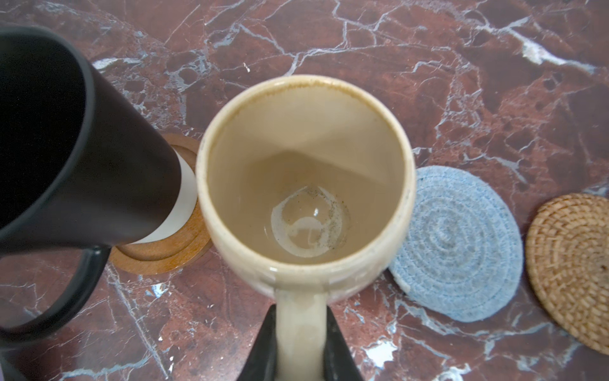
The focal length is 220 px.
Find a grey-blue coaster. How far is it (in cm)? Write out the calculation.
Location: (455, 267)
Endpoints: (443, 313), (481, 180)
Apparent span = sqrt((481 - 443)^2 + (313 - 180)^2) = 138 px
Physical span: about 10.3 cm
Depth = focal length * physical span / apparent span = 220 * 10.3 / 138 = 16.4 cm
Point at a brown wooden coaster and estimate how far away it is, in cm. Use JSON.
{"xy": [151, 258], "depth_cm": 16.6}
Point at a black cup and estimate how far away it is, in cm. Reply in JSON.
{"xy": [92, 177], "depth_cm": 8.2}
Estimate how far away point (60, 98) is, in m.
0.118
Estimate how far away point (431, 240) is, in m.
0.165
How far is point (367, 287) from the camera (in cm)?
16.4
